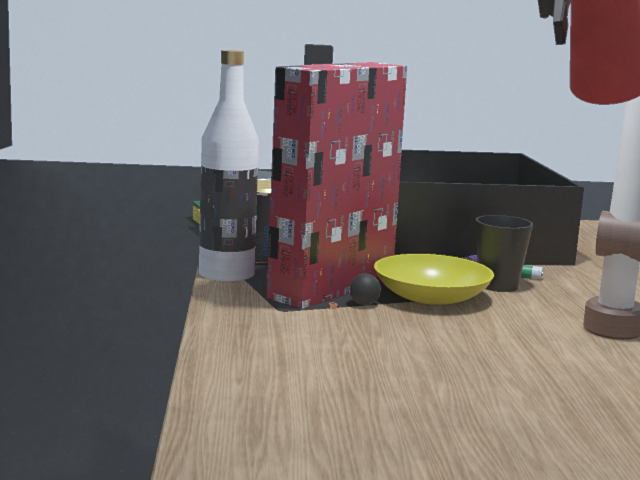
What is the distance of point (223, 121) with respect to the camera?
130.3 cm

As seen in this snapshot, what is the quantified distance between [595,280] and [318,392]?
0.600 metres

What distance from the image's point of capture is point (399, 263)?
1369 mm

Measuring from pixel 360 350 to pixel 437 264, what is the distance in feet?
0.998

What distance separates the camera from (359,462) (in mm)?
851

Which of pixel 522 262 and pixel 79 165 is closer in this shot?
pixel 522 262

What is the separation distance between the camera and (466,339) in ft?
3.823

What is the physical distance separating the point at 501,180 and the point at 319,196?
632 mm

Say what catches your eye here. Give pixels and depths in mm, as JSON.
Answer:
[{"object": "cup", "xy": [503, 249], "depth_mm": 1334}, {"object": "bowl", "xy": [433, 275], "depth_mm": 1371}]

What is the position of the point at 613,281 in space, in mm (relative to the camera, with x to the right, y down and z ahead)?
(347, 49, 1189)

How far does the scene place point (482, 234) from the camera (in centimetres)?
134.5

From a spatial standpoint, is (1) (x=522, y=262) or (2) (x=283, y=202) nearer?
(2) (x=283, y=202)

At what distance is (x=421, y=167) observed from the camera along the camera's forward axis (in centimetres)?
174.6

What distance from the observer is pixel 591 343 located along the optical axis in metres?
1.173

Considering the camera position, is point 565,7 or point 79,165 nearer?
point 565,7

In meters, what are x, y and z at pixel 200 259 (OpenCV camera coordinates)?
(-0.162, 0.026, 1.360)

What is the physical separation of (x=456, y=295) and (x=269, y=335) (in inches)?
9.98

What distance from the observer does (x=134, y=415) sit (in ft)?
8.481
